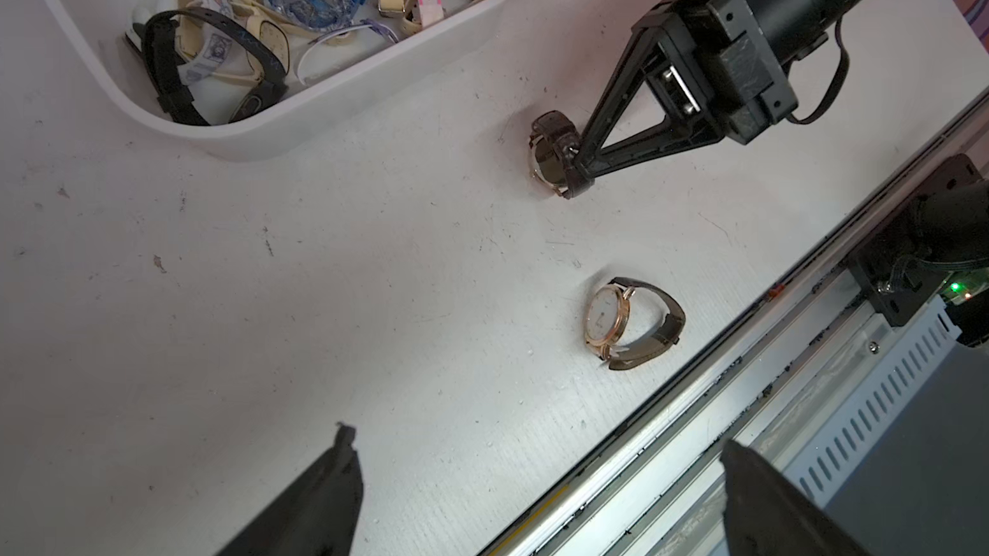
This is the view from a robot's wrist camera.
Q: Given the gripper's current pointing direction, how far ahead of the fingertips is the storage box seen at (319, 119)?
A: 196 millimeters.
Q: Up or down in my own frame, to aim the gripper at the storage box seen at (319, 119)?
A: Up.
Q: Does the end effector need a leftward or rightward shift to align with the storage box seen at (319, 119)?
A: Left.
